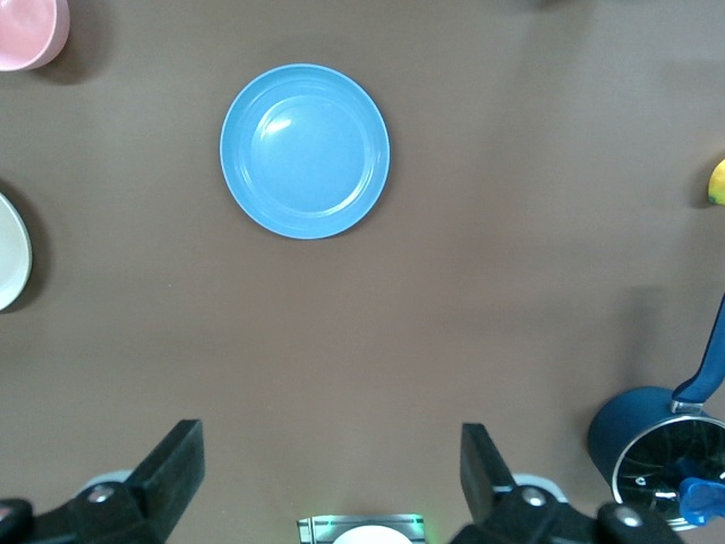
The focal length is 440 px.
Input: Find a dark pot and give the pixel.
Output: (662, 447)
